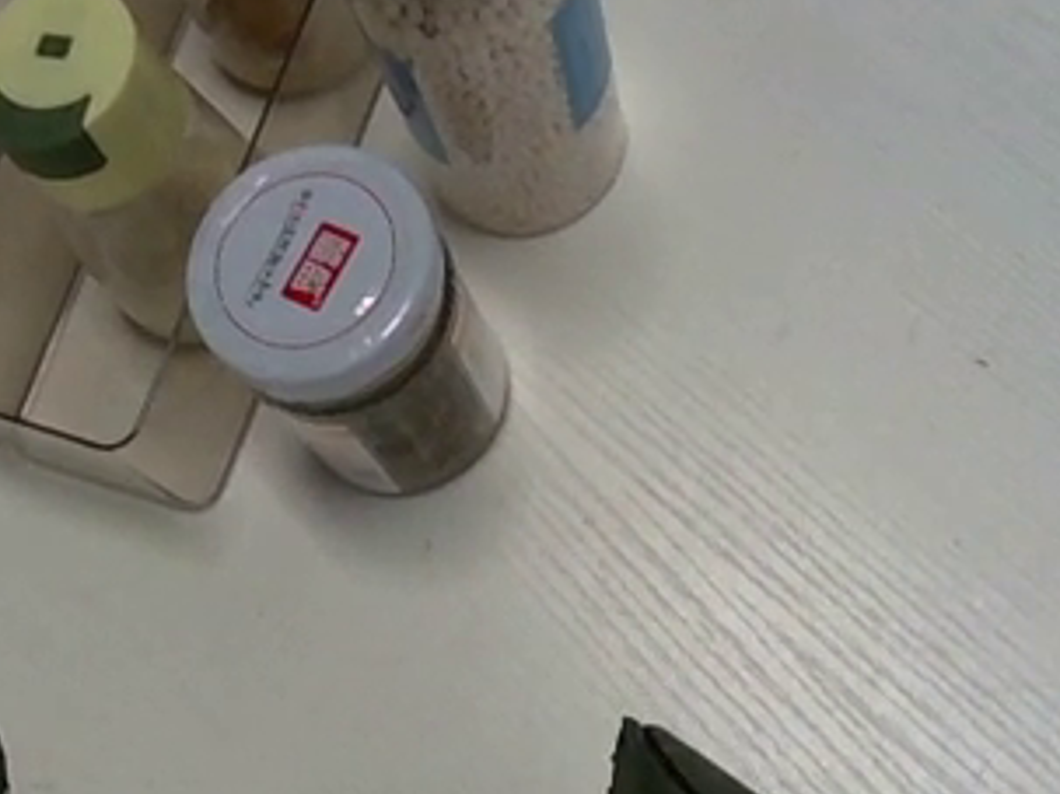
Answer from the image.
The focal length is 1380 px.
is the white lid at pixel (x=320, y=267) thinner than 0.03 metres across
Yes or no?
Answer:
No.
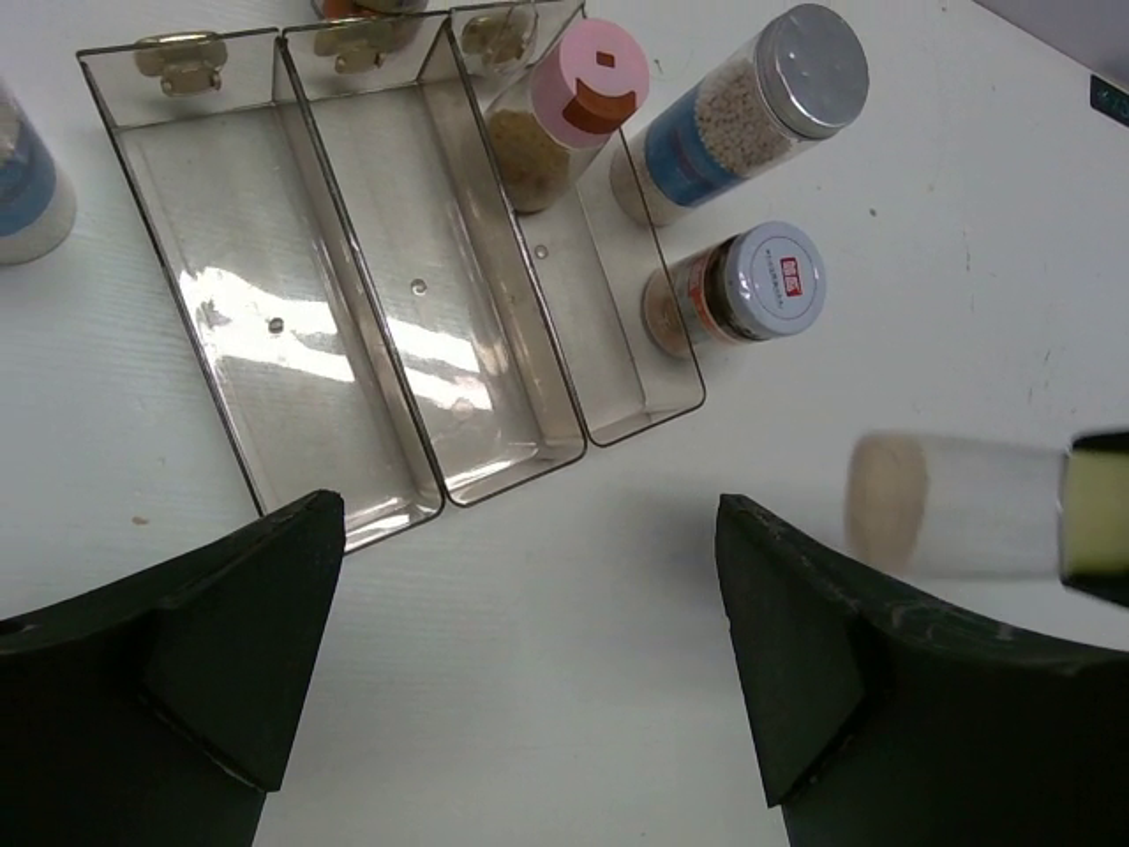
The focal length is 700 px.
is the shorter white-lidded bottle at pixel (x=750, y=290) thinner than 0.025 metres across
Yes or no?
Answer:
No.
